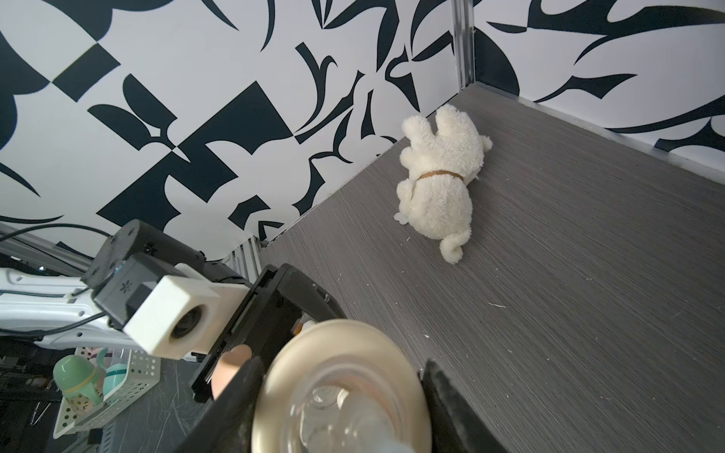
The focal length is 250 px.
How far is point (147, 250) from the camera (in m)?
0.19
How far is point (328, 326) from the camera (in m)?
0.09
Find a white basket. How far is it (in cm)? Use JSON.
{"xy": [142, 378], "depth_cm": 57.3}
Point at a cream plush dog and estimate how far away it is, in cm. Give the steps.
Location: (441, 159)
Edge pixels: (422, 234), (454, 107)
Size in pixels = sqrt((454 - 422)^2 + (234 - 107)^2) = 131 px
Real size ≈ 23.1 cm
Distance = focal length * real size / size in pixels = 250 * 23.1 / 131 = 44.1 cm
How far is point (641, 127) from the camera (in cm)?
42.7
